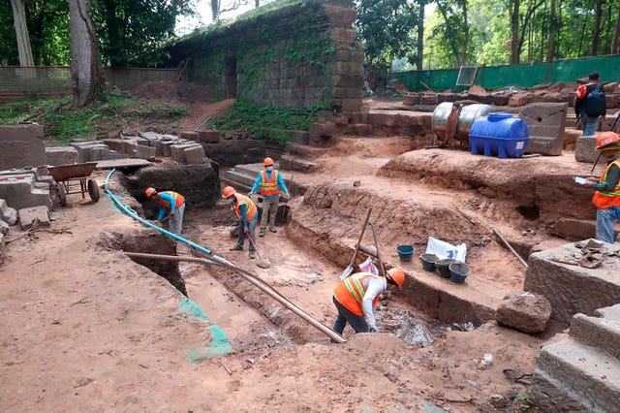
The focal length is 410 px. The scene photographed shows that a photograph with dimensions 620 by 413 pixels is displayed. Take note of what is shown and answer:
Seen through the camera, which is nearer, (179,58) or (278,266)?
(278,266)

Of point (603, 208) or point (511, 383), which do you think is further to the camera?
point (603, 208)

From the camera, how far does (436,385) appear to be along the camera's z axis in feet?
10.6

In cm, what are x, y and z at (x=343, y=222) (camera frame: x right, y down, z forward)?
(69, 33, 848)

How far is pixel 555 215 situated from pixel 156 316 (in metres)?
6.40

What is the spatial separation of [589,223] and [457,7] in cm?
2119

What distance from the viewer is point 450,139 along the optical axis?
9953 mm

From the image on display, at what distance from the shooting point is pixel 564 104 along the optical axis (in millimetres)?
8086

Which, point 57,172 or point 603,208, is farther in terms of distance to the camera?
point 57,172

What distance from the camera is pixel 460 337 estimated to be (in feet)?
13.7

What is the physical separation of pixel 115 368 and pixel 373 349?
2.05m

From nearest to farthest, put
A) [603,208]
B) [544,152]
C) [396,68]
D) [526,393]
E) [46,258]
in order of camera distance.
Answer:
[526,393]
[46,258]
[603,208]
[544,152]
[396,68]

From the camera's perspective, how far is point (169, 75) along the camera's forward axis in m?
21.9

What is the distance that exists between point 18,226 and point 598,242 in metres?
6.97

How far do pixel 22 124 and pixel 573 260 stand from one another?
9287 mm

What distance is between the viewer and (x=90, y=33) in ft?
53.3

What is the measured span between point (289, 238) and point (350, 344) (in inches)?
224

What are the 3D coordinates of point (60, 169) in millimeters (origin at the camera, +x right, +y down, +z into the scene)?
(-4107, -614, 6793)

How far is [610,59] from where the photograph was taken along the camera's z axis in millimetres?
14930

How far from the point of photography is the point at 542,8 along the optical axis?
27.6 metres

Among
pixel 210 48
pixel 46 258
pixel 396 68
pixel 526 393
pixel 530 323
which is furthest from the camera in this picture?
pixel 396 68

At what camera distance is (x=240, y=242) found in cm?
838

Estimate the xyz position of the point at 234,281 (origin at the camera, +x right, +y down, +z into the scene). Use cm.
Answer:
(-128, 128, 703)
